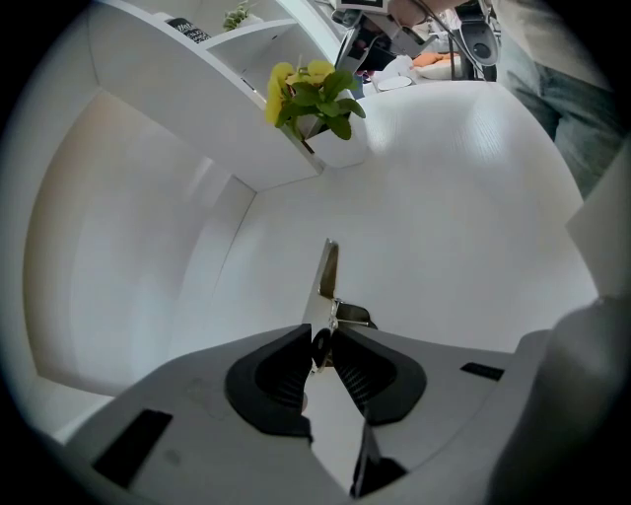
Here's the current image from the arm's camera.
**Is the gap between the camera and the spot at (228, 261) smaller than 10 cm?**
No.

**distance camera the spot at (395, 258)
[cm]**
I'd say 12.4 cm.

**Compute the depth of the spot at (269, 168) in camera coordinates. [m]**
It's 0.246 m away.

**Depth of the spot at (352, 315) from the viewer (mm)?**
The camera is 129 mm from the spot at (352, 315).

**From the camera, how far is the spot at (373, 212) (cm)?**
It's 15.1 cm away.

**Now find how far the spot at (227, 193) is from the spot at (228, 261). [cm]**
Roughly 15.9 cm.

